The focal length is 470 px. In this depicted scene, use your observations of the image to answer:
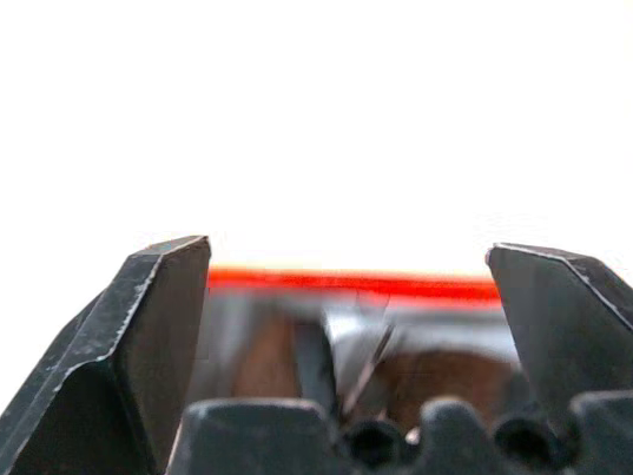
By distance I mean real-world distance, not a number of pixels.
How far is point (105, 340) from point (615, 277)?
2.95 inches

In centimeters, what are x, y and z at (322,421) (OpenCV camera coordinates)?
(0.1, 2.2, 5.6)

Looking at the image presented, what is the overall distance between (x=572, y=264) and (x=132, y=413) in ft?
0.228

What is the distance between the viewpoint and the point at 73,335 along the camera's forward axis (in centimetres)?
6.2

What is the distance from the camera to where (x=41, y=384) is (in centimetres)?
5.5

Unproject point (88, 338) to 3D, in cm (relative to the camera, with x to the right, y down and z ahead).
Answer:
(-2.9, 1.3, 6.0)

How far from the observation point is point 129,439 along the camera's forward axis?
63 millimetres

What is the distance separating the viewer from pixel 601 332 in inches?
2.62

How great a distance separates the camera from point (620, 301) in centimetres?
6.6

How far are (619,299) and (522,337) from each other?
24mm

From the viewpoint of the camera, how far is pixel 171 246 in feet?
0.277

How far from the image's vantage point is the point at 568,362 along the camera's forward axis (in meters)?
0.074

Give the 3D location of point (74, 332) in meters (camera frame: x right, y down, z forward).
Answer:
(-0.032, 0.013, 0.062)

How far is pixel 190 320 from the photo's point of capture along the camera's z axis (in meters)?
0.084

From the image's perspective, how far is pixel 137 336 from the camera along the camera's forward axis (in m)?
0.063
